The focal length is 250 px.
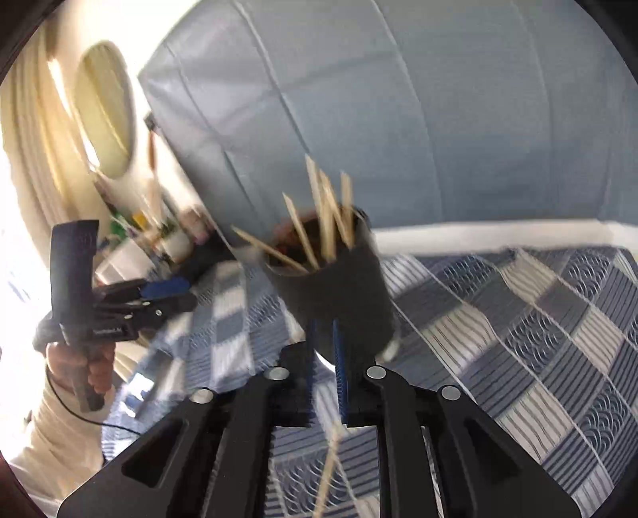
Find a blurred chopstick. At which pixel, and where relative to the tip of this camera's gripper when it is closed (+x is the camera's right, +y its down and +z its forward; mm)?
[329,462], offset (10, 166, 61)

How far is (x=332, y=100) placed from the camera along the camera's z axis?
319 mm

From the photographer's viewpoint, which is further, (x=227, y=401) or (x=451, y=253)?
(x=451, y=253)

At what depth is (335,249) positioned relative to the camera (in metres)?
0.254

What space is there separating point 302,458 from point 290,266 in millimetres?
210

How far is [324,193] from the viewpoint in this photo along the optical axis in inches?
9.49

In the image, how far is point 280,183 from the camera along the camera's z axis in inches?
18.75

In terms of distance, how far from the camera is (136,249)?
545mm

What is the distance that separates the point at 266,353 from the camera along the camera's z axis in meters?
0.343

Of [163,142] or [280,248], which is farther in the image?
[163,142]

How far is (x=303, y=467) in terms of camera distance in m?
0.194

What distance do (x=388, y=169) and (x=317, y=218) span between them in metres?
0.192

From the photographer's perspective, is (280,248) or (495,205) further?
(495,205)

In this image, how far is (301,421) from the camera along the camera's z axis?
0.066 m

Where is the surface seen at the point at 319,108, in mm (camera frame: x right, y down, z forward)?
(1, -252, 336)

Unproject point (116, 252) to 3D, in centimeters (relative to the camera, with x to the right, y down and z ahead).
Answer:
(-54.8, -3.5, 49.6)

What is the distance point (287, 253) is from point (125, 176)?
88.8 centimetres

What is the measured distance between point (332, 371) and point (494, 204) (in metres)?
0.363
